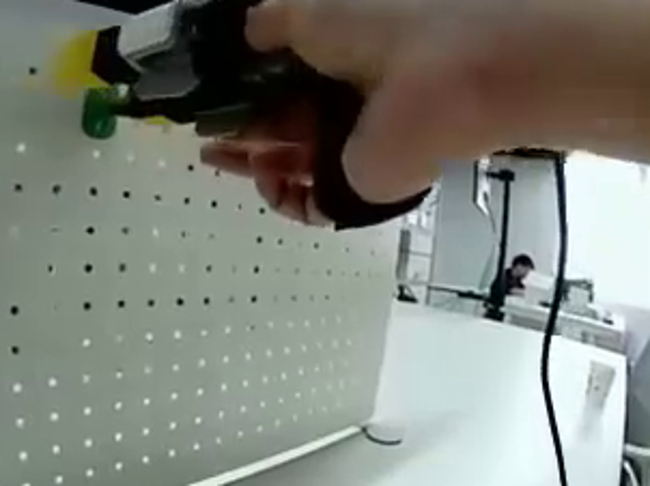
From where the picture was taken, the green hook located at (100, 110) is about 26.8 centimeters away.
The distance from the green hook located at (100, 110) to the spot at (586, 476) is 66.9 centimeters.
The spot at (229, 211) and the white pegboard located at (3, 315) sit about 19.3 centimeters from each other.
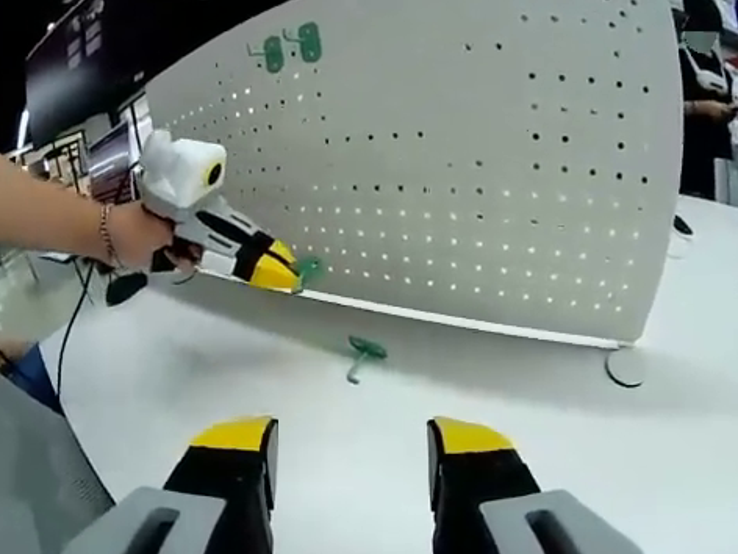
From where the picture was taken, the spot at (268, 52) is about 29.5 centimeters away.
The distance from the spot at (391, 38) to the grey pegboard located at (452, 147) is 11.6 centimeters.
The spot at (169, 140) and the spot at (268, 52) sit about 15.6 centimeters from each other.
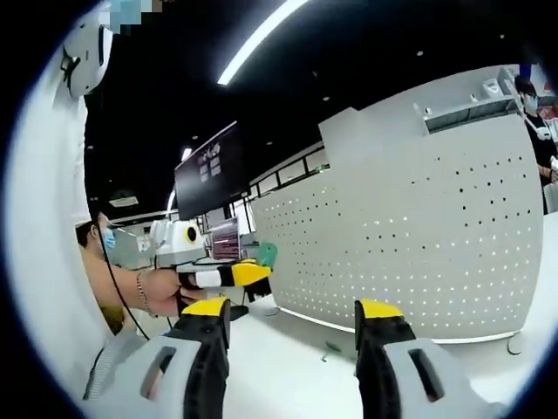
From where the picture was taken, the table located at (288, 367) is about 28.3 centimeters away.
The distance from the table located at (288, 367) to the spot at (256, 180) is 529.3 centimeters.
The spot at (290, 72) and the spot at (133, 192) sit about 495.6 centimeters from each other.
